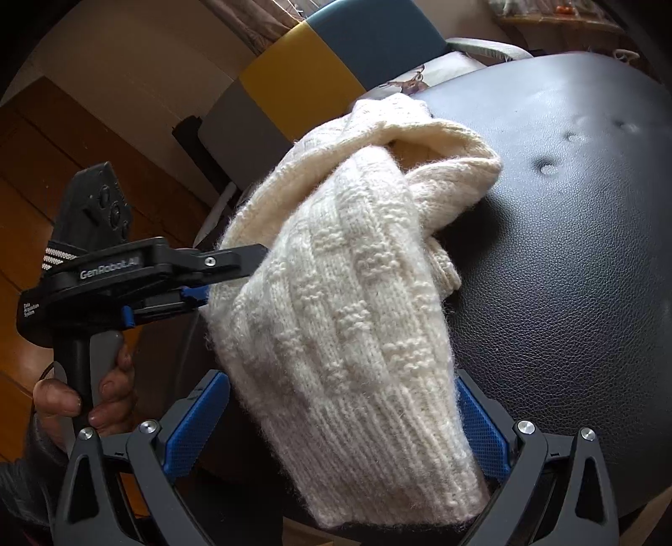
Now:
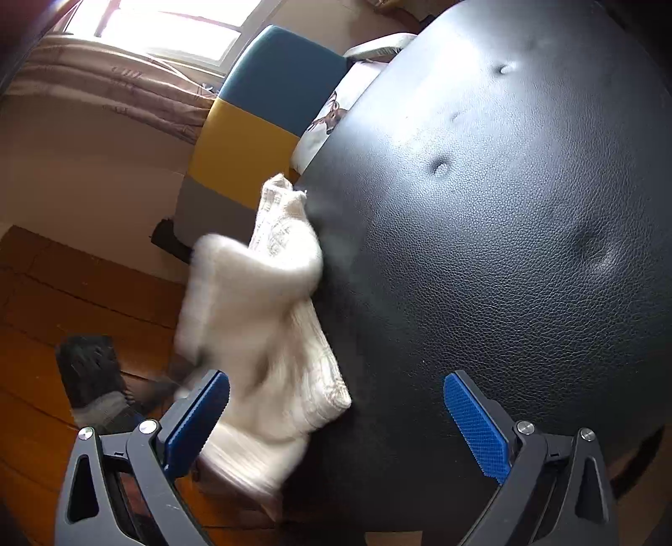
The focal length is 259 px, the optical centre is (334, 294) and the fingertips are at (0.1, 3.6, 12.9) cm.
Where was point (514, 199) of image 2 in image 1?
[620, 229]
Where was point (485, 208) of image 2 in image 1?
[591, 223]
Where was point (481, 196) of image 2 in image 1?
[588, 211]
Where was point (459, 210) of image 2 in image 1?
[565, 211]
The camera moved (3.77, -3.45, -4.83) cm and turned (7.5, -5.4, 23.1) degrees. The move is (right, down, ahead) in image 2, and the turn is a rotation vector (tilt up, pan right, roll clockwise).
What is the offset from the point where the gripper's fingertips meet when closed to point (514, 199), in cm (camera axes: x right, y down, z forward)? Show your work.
In image 1: (620, 229)
Lens distortion: too large to triangulate
Depth by eye ~ 11.4 cm
Right of the camera ~ 10.3 cm
Down from the camera ~ -5.4 cm
From the fingertips = (right, down, depth) - fingertips = (10.3, -5.4, 11.4) - (0.1, 3.6, 12.9) = (10.2, -9.0, -1.5) cm
Between the fingers? no
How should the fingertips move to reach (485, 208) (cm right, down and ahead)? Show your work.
In image 1: (591, 223)
Lens distortion: too large to triangulate
Depth by eye ~ 13.2 cm
Right of the camera ~ 9.2 cm
Down from the camera ~ -5.2 cm
From the fingertips = (right, down, depth) - fingertips = (9.2, -5.2, 13.2) - (0.1, 3.6, 12.9) = (9.1, -8.8, 0.3) cm
Between the fingers? no
